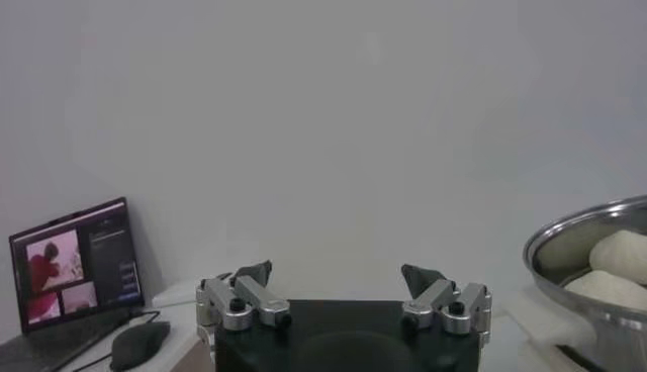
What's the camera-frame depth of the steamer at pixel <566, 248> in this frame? 0.412m
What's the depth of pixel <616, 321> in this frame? 0.249m
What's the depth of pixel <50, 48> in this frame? 0.772m
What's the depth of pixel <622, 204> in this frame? 0.411m
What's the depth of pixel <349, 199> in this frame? 0.672m
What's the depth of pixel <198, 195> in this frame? 0.737m
